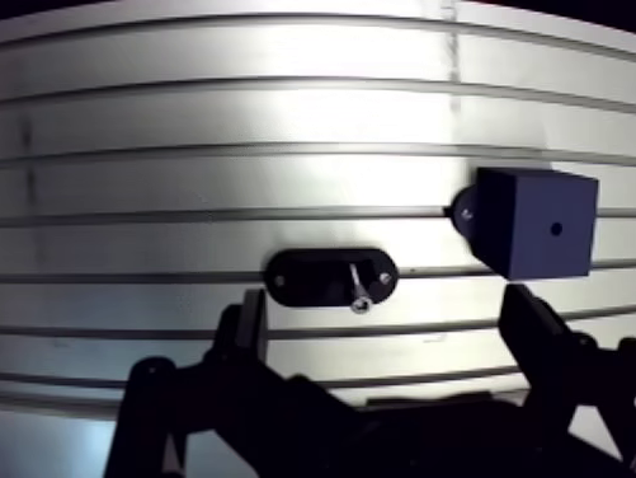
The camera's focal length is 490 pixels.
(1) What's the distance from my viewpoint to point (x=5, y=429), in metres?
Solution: Approx. 0.379 metres.
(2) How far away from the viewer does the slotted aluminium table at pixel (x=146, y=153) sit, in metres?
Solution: Approx. 0.356 metres.
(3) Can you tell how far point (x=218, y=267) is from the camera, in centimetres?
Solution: Approx. 37.7 centimetres.
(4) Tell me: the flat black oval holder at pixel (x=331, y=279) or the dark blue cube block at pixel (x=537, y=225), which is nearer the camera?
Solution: The dark blue cube block.
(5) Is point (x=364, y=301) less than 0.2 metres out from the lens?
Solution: No.
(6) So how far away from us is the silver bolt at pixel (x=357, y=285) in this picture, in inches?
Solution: Approx. 14.3 inches.
